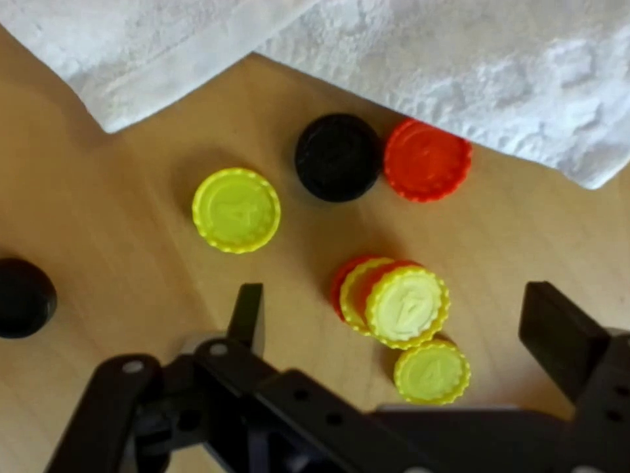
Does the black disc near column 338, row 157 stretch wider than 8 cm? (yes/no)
No.
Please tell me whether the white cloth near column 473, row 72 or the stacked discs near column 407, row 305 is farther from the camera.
The stacked discs.
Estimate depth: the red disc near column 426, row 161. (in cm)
Roughly 17.3 cm.
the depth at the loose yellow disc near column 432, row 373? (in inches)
Roughly 8.0 in.
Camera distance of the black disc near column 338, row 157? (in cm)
Roughly 17.1 cm.
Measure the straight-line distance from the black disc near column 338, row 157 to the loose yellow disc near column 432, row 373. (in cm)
Roughly 10.0 cm.
